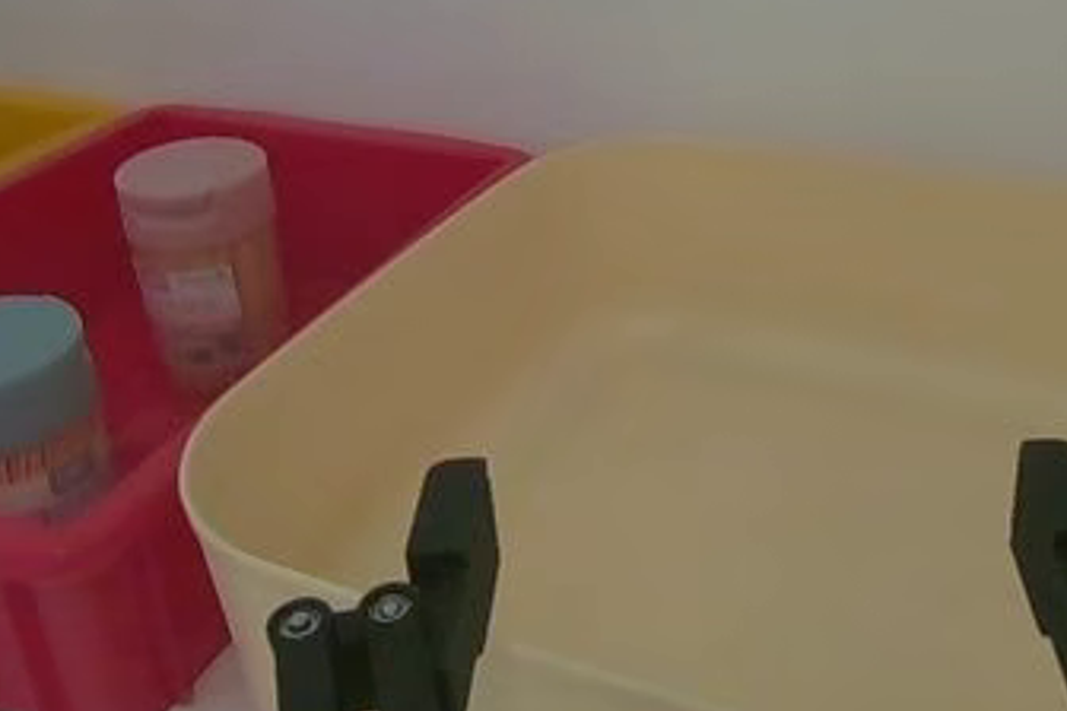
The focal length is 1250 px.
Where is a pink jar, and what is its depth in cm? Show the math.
Position in the image: (195, 195)
Endpoints: (140, 277), (273, 250)
Span in the image = sqrt((273 - 140)^2 + (277 - 250)^2) = 136 px
Actual span ≈ 4.3 cm
Depth = focal length * actual span / span in the image = 1250 * 4.3 / 136 = 39.5 cm
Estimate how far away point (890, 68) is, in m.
0.441
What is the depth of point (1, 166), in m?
0.451
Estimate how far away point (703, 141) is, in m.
0.452
